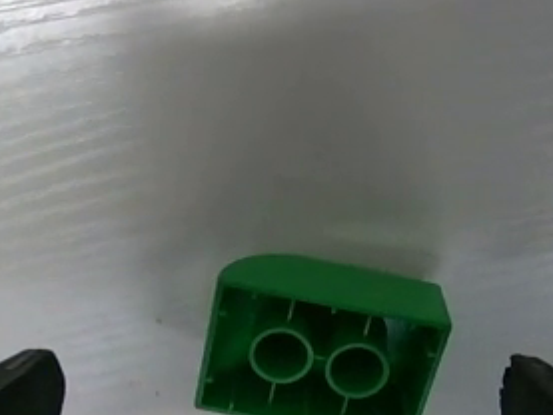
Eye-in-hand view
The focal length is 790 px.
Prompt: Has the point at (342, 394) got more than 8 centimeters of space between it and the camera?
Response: yes

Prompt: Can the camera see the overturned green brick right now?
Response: yes

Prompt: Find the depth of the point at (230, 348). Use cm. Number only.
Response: 16.3

